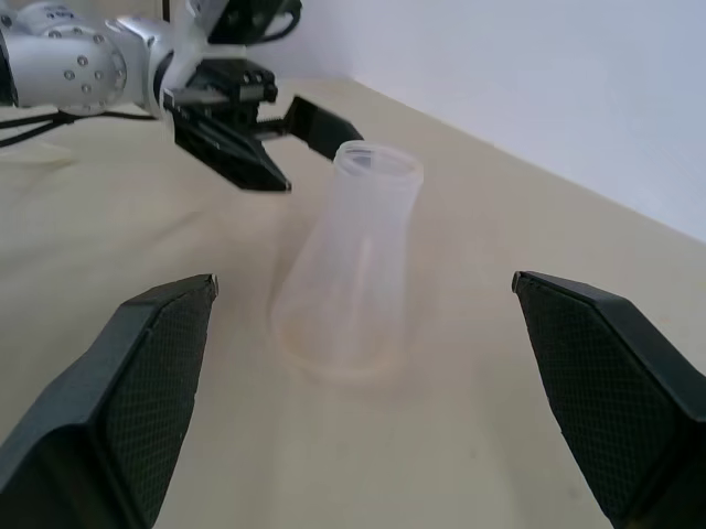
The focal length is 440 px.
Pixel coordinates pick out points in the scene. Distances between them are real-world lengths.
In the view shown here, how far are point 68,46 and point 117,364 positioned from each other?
10.91 inches

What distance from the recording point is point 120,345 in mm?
64

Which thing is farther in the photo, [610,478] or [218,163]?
[218,163]

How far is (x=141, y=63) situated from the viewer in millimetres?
280

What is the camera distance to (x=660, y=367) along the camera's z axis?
0.202 ft

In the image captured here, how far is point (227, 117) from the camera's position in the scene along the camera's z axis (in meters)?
0.274

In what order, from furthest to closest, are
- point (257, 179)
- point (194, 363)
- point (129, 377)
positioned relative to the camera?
1. point (257, 179)
2. point (194, 363)
3. point (129, 377)

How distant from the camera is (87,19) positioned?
0.269m

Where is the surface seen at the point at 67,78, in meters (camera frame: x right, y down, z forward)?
(-0.170, -0.113, 0.260)

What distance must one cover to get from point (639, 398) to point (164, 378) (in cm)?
7.3

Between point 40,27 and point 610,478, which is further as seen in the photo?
point 40,27

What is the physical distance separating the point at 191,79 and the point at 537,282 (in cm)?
25.4

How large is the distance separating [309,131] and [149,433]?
0.869 feet

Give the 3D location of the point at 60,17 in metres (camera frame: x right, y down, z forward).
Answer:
(-0.175, -0.150, 0.260)

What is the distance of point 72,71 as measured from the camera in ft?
0.851

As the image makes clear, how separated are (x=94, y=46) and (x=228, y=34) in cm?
8.3

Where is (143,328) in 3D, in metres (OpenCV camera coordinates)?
(-0.032, 0.010, 0.067)

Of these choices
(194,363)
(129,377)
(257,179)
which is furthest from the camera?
(257,179)

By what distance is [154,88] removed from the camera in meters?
0.279

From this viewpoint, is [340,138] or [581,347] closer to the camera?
[581,347]

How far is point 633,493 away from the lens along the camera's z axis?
6.3 centimetres

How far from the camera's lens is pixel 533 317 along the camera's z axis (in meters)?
0.093
